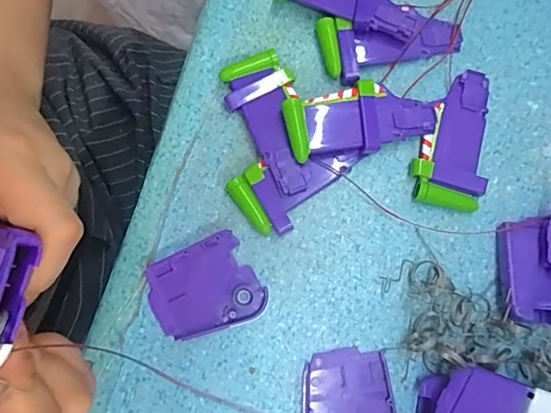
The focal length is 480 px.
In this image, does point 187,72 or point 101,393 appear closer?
point 101,393

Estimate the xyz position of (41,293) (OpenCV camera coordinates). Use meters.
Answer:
(-0.096, 0.035, 0.197)

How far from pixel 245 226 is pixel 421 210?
0.11 meters

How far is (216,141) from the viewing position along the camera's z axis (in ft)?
0.99

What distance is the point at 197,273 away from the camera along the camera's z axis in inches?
11.02

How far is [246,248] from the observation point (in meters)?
0.29

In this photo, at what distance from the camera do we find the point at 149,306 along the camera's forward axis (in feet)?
0.92

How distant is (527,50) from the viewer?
1.027 ft

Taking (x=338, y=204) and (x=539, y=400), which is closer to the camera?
(x=539, y=400)

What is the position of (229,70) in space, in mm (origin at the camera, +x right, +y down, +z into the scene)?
(-29, -85, 299)

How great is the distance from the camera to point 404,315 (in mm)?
280

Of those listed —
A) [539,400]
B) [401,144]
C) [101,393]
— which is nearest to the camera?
[539,400]

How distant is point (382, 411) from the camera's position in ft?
0.88

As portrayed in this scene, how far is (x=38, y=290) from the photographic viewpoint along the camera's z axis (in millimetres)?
194

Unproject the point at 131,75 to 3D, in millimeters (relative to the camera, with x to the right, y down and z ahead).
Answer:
(-121, -110, 402)

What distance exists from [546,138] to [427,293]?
4.94 inches

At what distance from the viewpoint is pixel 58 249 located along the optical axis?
192 millimetres

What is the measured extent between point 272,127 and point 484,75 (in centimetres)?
14.0

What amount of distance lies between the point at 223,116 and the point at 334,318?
0.465 ft

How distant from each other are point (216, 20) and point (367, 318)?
0.696 ft

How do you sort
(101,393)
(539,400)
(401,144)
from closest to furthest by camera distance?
1. (539,400)
2. (101,393)
3. (401,144)

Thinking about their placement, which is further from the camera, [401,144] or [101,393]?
[401,144]

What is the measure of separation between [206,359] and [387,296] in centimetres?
11.1
